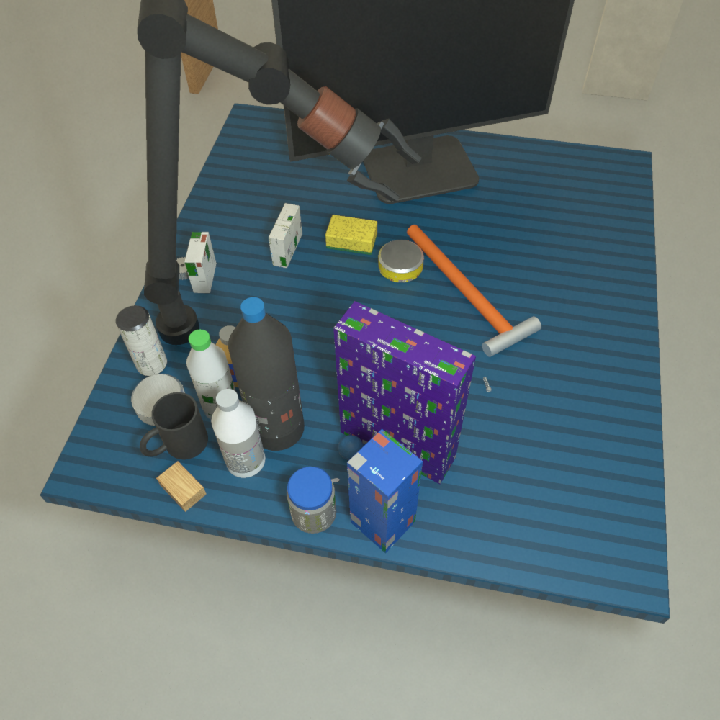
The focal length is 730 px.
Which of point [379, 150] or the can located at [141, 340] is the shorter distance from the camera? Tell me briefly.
That's the can located at [141, 340].
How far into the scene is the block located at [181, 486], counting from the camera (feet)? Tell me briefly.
About 3.6ft from the camera.
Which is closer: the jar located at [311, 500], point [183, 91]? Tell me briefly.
I'd say the jar located at [311, 500].
